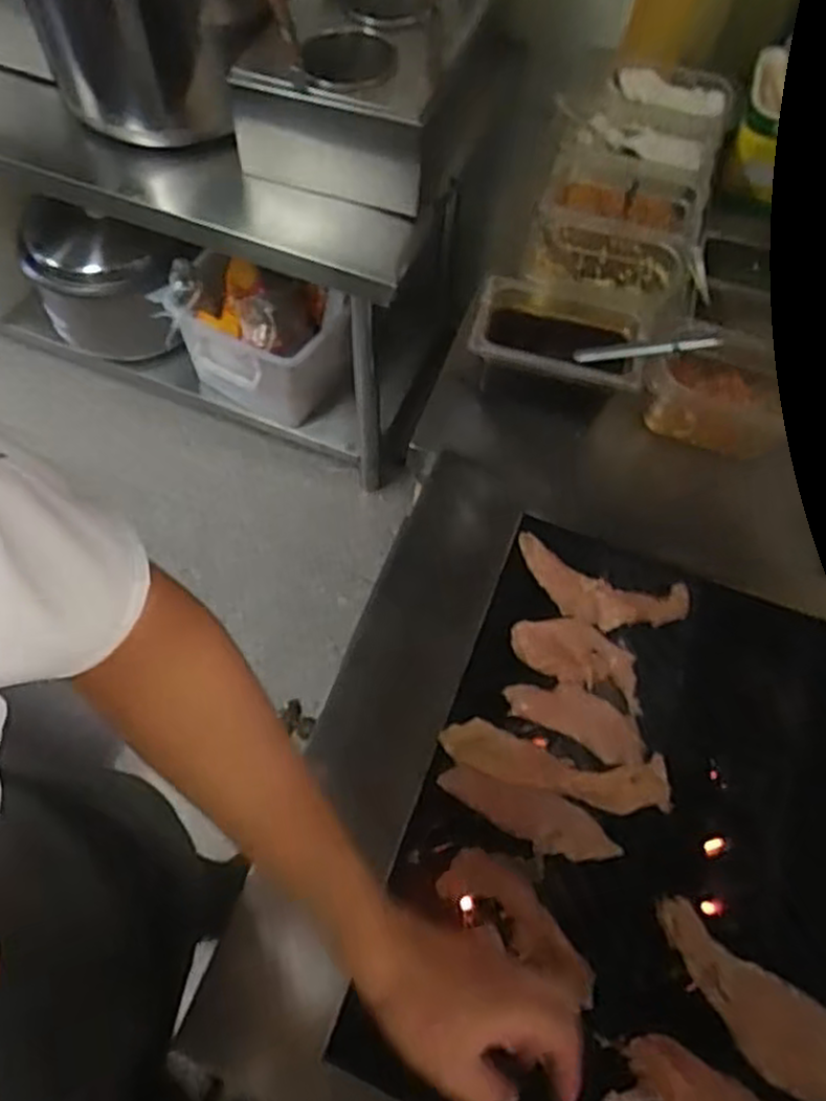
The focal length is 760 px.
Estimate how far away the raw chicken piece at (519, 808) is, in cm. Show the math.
Edge pixels: (447, 770), (612, 859)
Physical size ~ 15.0 cm
Size in pixels = sqrt((612 - 447)**2 + (859 - 770)**2) = 187 px
Distance from the camera = focal length * physical size / size in pixels = 760 * 15.0 / 187 = 61.0 cm
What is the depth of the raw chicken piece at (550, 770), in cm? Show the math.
Edge pixels: (441, 745), (670, 792)
Physical size ~ 19.2 cm
Size in pixels = sqrt((670 - 441)**2 + (792 - 745)**2) = 234 px
Distance from the camera = focal length * physical size / size in pixels = 760 * 19.2 / 234 = 62.4 cm
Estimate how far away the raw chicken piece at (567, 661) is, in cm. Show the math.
Edge pixels: (512, 627), (637, 682)
Physical size ~ 12.0 cm
Size in pixels = sqrt((637 - 512)**2 + (682 - 627)**2) = 137 px
Distance from the camera = focal length * physical size / size in pixels = 760 * 12.0 / 137 = 66.6 cm
